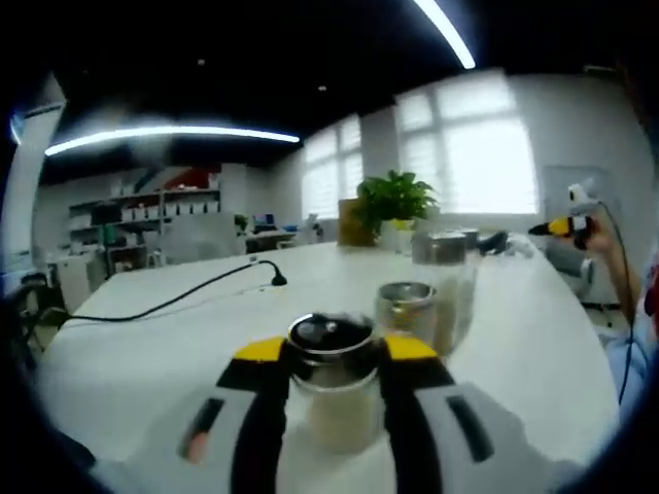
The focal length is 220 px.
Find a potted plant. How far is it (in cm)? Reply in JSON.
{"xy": [392, 201], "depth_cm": 91.2}
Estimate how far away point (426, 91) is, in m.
2.120
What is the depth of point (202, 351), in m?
0.195
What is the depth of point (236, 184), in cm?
476.7
